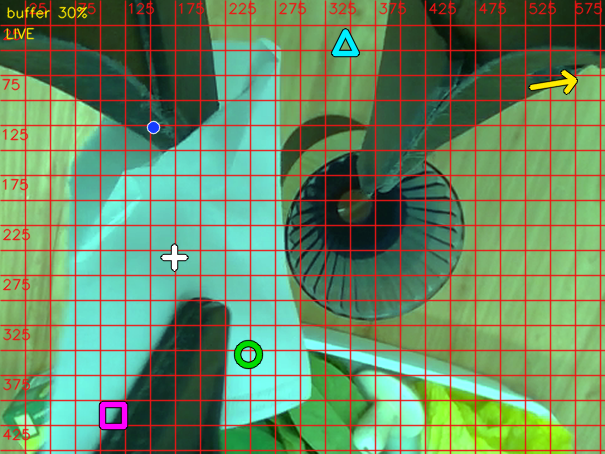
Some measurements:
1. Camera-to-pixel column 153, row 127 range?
I'd say 100 millimeters.
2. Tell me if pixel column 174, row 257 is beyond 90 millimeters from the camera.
yes
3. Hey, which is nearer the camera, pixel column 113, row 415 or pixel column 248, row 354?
That would be pixel column 113, row 415.
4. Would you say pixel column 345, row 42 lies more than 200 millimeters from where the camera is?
yes
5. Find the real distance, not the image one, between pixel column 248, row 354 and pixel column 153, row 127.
It comes to 56 millimeters.
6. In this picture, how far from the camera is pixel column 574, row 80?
About 472 millimeters from the camera.
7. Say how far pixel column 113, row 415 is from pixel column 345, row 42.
Estimated: 408 millimeters.
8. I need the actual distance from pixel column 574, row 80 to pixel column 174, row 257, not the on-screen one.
My estimate is 462 millimeters.
